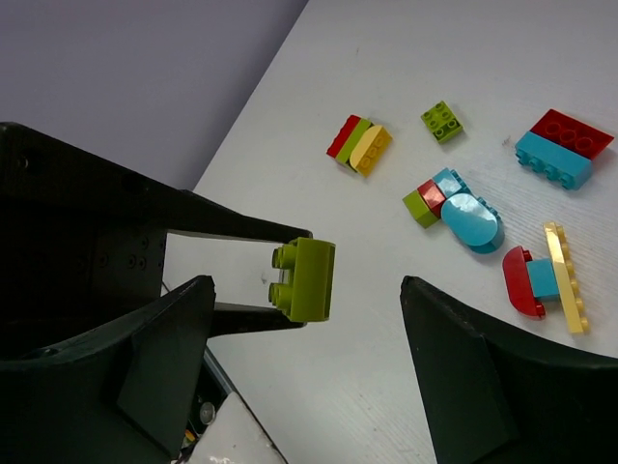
Prompt: Need to know the nearer one: the red-and-cyan brick at (563, 148) or the surface at (269, 197).
Response: red-and-cyan brick at (563, 148)

Prompt: How far does the camera sit from the surface at (243, 325) (cm)? Leave out the unit.
Response: 16.0

Prompt: Say the depth of the surface at (69, 172). (Unit: cm) Leave out the unit.
Response: 12.4

Prompt: Which sits closer to the camera, the surface at (414, 420) or the surface at (286, 85), in this frame?
Response: surface at (414, 420)

